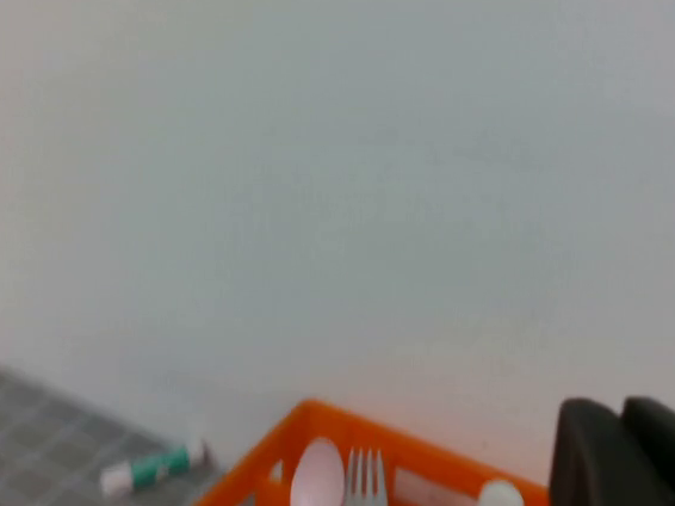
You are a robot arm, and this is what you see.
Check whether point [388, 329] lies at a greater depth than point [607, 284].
Yes.

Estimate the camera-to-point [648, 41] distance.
About 33.2 centimeters.

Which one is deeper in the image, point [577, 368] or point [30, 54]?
Point [30, 54].

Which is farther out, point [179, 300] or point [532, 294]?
Point [179, 300].

